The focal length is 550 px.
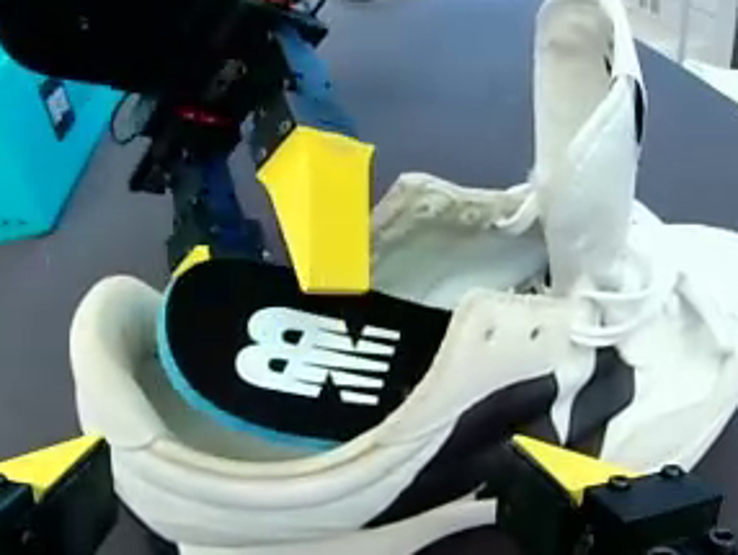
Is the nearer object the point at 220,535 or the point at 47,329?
the point at 220,535

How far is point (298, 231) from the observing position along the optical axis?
0.454 ft

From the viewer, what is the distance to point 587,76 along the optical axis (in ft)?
0.464

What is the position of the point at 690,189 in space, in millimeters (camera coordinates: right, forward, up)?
(233, 341, 58)

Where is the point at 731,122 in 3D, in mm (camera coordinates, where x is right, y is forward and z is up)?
(341, 411, 134)

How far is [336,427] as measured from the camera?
0.440 ft

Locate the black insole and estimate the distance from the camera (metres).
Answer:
(279, 349), 0.138 metres

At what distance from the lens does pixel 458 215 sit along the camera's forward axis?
0.180 metres

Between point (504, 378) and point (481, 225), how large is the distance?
61 millimetres

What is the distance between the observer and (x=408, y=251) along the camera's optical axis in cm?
18.8

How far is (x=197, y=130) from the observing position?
19.2 cm

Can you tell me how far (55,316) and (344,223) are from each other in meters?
0.258

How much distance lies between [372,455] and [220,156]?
12.9cm

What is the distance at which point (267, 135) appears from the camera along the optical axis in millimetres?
148

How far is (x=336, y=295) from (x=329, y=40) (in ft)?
1.932

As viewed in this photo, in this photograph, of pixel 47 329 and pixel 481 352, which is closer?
pixel 481 352

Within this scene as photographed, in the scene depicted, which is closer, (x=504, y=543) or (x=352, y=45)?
(x=504, y=543)

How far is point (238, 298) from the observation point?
0.141 metres
